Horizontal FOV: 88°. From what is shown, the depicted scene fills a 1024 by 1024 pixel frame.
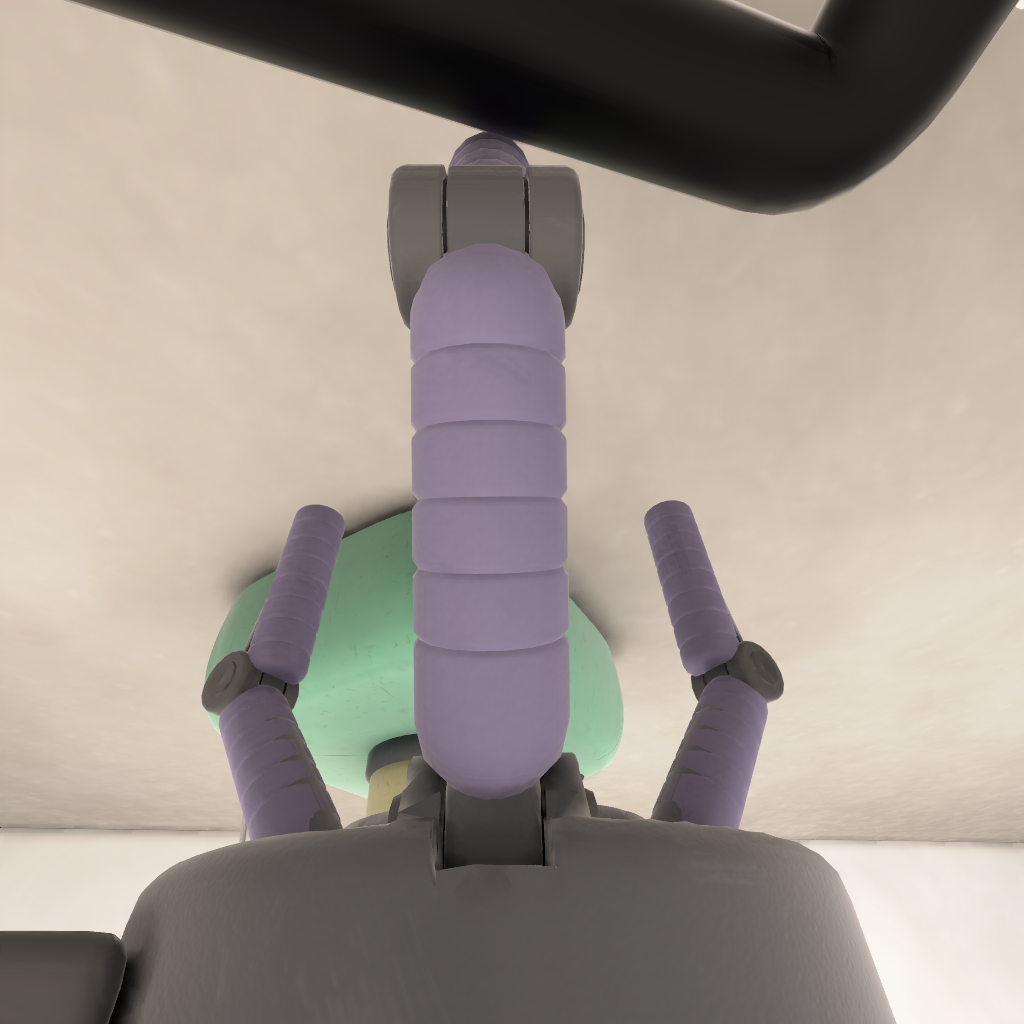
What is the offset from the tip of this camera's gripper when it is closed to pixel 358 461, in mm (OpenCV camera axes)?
(-169, -38, 462)

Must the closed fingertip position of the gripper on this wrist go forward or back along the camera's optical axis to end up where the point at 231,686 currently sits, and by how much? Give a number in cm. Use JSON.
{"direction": "back", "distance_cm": 1.9}

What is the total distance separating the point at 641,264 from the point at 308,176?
0.274 m

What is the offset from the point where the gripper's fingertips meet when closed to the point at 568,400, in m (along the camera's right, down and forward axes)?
(0.064, -0.098, 0.417)

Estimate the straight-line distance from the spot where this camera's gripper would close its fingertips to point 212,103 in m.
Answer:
0.403

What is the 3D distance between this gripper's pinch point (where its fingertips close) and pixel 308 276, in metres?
0.401

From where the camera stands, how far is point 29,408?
0.525m

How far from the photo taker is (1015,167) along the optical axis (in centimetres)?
41.2

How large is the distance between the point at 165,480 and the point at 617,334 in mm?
524

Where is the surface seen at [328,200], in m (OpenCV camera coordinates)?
(-0.142, -0.241, 0.406)

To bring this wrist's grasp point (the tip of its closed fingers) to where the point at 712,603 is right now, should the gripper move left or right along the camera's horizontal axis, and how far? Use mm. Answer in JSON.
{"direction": "right", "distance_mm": 53}

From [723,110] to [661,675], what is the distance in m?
1.035

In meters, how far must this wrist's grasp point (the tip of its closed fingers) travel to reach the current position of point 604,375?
0.426

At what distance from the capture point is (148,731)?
107.6 cm

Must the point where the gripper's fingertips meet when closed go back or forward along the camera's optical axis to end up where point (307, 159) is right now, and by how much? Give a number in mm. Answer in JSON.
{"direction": "forward", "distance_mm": 255}

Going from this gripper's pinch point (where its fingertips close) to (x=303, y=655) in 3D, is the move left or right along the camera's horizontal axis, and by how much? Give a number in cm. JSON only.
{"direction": "left", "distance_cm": 4.4}

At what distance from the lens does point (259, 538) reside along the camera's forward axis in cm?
67.7

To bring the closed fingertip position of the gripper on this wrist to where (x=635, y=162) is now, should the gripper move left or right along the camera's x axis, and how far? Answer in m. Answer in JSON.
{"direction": "right", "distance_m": 0.024}

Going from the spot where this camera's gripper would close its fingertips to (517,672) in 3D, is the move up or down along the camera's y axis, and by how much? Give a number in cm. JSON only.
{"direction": "down", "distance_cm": 3.1}

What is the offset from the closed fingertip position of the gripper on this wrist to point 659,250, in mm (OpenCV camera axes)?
(130, -203, 313)
